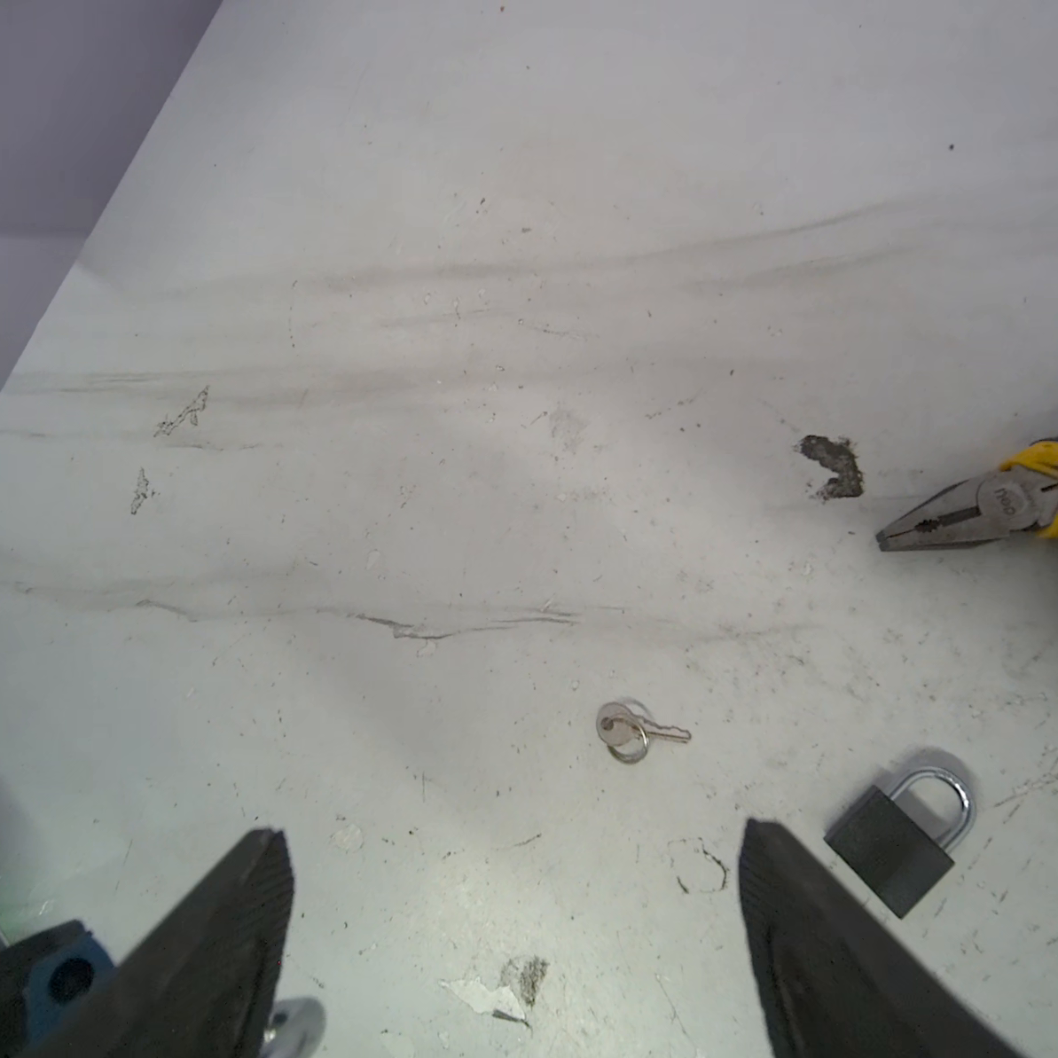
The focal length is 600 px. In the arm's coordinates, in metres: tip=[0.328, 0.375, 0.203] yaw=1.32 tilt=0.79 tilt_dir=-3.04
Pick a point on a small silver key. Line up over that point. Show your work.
Small silver key: pixel (622, 722)
Spot straight below the gripper: (638, 745)
Error right in the image ≈ -0.007 m
Error up in the image ≈ 0.010 m
Image right, in the arm's axes = (cos(yaw), sin(yaw)) = (cos(1.32), sin(1.32)) = (0.248, 0.969)
Image up, in the arm's axes = (-sin(yaw), cos(yaw)) = (-0.969, 0.248)
Move = error right * image right + error up * image up = -0.007 * (0.248, 0.969) + 0.010 * (-0.969, 0.248) = (-0.011, -0.004) m
New position = tip + move = (0.328, 0.375) + (-0.011, -0.004) = (0.317, 0.371) m
Length of the move = sqrt((-0.011)^2 + (-0.004)^2) = 0.012 m
Already lined up (within 0.02 m)? 0.012 < 0.02, so yes
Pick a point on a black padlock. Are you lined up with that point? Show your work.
Black padlock: pixel (882, 844)
Spot straight below the gripper: (638, 745)
Error right in the image ≈ 0.088 m
Error up in the image ≈ -0.029 m
Image right, in the arm's axes = (cos(yaw), sin(yaw)) = (cos(1.32), sin(1.32)) = (0.248, 0.969)
Image up, in the arm's axes = (-sin(yaw), cos(yaw)) = (-0.969, 0.248)
Move = error right * image right + error up * image up = 0.088 * (0.248, 0.969) + (-0.029) * (-0.969, 0.248) = (0.050, 0.078) m
New position = tip + move = (0.328, 0.375) + (0.050, 0.078) = (0.378, 0.453) m
Length of the move = sqrt(0.050^2 + 0.078^2) = 0.093 m
Lined up (within 0.02 m)? 0.093 >= 0.02, so no
